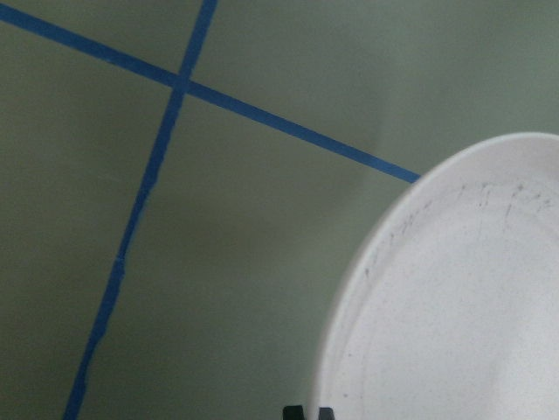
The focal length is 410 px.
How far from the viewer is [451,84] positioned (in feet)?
1.22

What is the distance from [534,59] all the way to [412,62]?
147 mm

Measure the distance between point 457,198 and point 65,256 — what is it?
0.25 metres

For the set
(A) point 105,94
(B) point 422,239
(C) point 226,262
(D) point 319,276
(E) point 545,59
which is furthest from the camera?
(E) point 545,59

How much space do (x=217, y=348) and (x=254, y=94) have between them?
20.6 centimetres

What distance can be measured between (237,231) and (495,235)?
0.19 metres

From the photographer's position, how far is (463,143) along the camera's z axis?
1.277 feet

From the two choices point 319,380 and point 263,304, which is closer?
point 319,380

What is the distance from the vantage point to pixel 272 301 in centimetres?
34.7

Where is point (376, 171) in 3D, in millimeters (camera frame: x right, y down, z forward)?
(86, -36, 362)

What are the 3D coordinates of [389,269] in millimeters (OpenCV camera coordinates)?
(49, 26, 181)

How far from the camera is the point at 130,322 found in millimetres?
307

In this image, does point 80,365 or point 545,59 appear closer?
point 80,365

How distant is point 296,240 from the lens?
346mm

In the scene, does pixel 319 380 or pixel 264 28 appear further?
pixel 264 28

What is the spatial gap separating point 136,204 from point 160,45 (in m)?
0.11

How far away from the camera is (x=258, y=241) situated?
33.4 cm

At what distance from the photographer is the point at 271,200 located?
0.33 metres

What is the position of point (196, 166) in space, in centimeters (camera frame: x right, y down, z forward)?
(-6.3, -3.4, 30.6)

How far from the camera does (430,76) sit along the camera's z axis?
1.194ft

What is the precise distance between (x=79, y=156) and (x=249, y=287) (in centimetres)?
16.2

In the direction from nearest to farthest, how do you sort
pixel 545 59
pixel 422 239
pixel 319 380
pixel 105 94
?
1. pixel 319 380
2. pixel 422 239
3. pixel 105 94
4. pixel 545 59

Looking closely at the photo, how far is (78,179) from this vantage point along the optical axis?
280 mm
